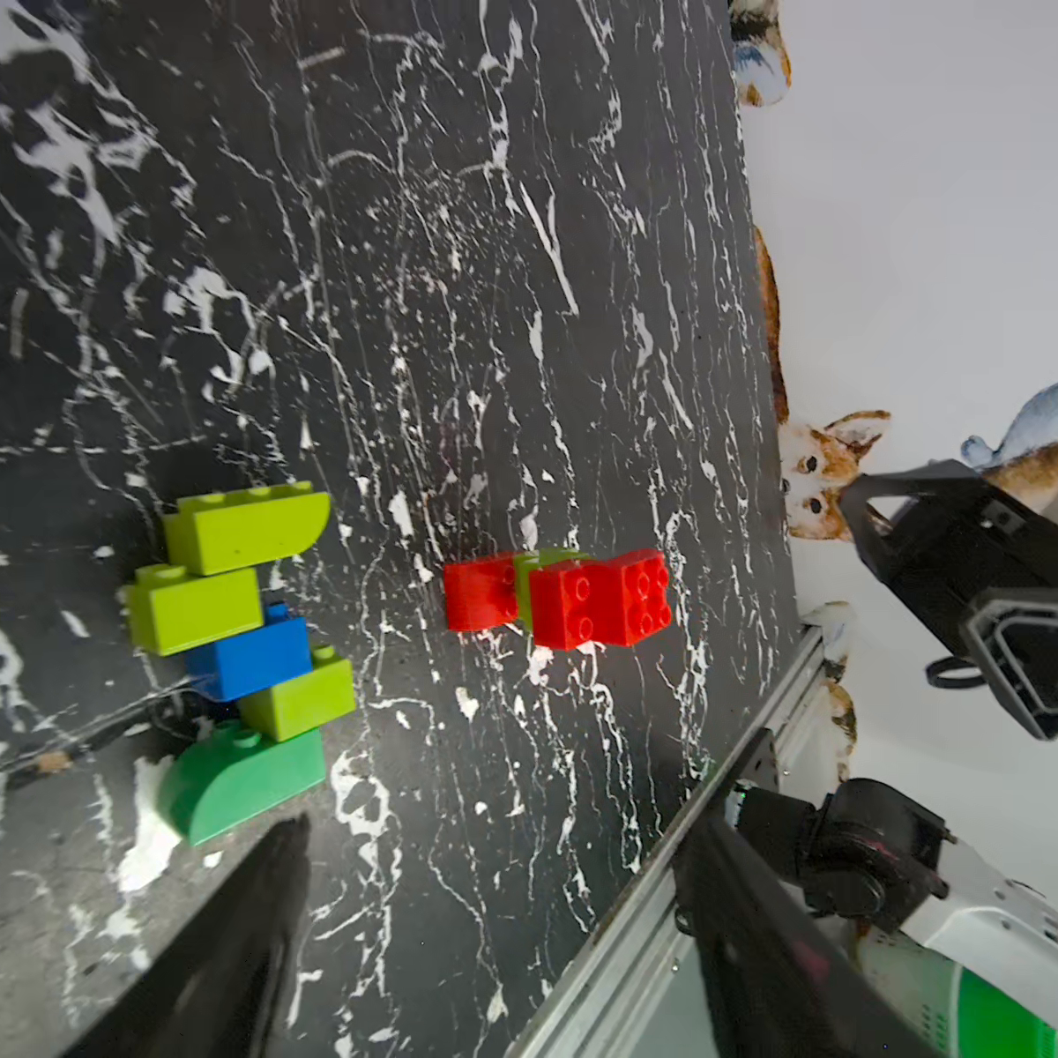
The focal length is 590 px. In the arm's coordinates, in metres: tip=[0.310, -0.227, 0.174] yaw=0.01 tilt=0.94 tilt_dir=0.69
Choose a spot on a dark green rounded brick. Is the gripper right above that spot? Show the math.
Dark green rounded brick: pixel (243, 778)
Where the gripper would land: (165, 697)
Error right in the image ≈ 0.014 m
Error up in the image ≈ -0.021 m
Image right, in the arm's axes = (cos(yaw), sin(yaw)) = (cos(0.01), sin(0.01)) = (1.000, 0.010)
Image up, in the arm's axes = (-sin(yaw), cos(yaw)) = (-0.010, 1.000)
Move = error right * image right + error up * image up = 0.014 * (1.000, 0.010) + (-0.021) * (-0.010, 1.000) = (0.014, -0.021) m
Goal = tip + move = (0.310, -0.227) + (0.014, -0.021) = (0.324, -0.248) m
Distance to move = sqrt(0.014^2 + (-0.021)^2) = 0.025 m
Lined up (within 0.02 m)? 0.025 >= 0.02, so no
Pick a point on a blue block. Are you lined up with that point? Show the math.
Blue block: pixel (248, 655)
Where the gripper would land: (165, 697)
Error right in the image ≈ 0.014 m
Error up in the image ≈ 0.016 m
Image right, in the arm's axes = (cos(yaw), sin(yaw)) = (cos(0.01), sin(0.01)) = (1.000, 0.010)
Image up, in the arm's axes = (-sin(yaw), cos(yaw)) = (-0.010, 1.000)
Move = error right * image right + error up * image up = 0.014 * (1.000, 0.010) + 0.016 * (-0.010, 1.000) = (0.014, 0.016) m
Goal = tip + move = (0.310, -0.227) + (0.014, 0.016) = (0.324, -0.211) m
Distance to move = sqrt(0.014^2 + 0.016^2) = 0.021 m
Lined up (within 0.02 m)? 0.021 >= 0.02, so no
